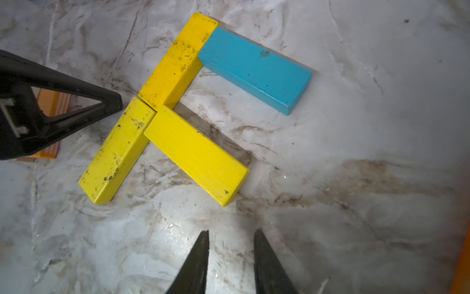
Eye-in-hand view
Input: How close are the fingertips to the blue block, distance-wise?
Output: roughly 0.108 metres
